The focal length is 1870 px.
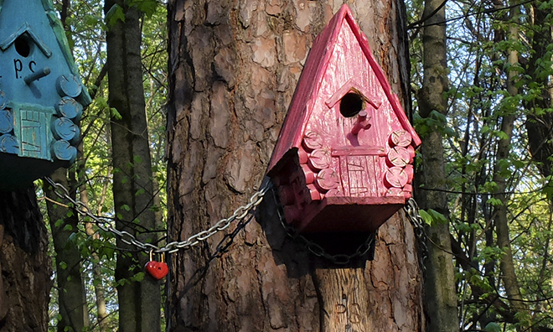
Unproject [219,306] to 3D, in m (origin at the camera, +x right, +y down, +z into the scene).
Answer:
(-0.13, 0.33, 4.37)

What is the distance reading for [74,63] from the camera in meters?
5.35

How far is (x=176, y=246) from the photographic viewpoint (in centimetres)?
450

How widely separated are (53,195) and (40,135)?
9427mm

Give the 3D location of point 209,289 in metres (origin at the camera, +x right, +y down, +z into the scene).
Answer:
(-0.16, 0.29, 4.43)

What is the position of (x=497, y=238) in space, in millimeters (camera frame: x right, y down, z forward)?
(2186, 719, 18642)

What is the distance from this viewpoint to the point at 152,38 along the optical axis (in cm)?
2601

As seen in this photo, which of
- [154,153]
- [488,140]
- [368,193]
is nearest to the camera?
[368,193]

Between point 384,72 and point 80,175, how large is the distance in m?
14.0

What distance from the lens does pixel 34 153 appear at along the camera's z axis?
16.0 ft

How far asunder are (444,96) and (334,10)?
8839 mm

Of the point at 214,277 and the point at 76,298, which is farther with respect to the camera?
the point at 76,298

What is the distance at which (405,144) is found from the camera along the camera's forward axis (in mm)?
4238

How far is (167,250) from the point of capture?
4.43 meters

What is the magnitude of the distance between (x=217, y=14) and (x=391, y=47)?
0.45 meters

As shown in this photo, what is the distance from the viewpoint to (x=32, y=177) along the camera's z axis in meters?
5.10

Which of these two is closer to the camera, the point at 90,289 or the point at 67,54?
the point at 67,54

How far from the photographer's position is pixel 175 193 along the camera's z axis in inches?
187

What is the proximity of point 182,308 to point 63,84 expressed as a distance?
89cm

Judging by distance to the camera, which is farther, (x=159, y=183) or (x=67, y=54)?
(x=159, y=183)

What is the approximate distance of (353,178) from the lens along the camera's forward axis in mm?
4109

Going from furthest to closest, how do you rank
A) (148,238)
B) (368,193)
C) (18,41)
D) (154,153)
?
(154,153)
(148,238)
(18,41)
(368,193)

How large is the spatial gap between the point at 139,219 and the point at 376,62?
33.9 ft
